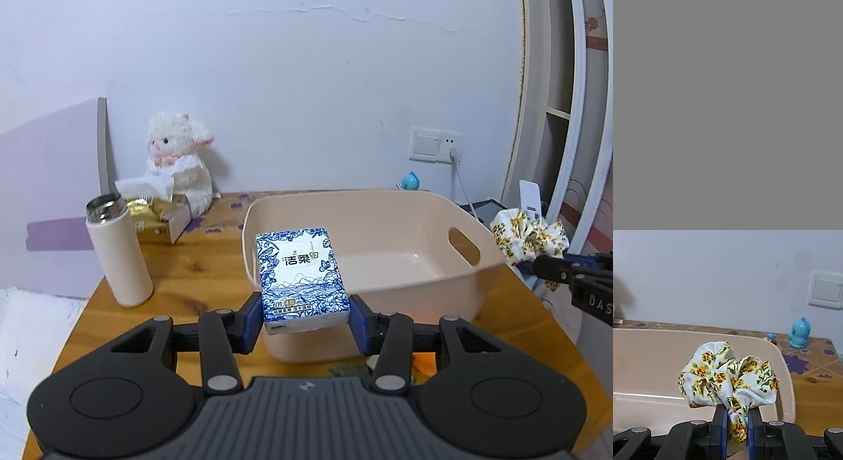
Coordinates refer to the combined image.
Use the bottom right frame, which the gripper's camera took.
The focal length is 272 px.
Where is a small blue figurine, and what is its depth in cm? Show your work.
Location: (799, 332)
Endpoints: (795, 348), (804, 317)
Size in the image = √((804 - 795)² + (348 - 317)²) = 32 px
True size ≈ 7.7 cm
Depth = focal length · true size / size in the image = 272 · 7.7 / 32 = 65.5 cm
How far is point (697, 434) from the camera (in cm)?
9.6
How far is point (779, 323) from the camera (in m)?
0.71
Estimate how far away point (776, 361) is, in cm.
35.9
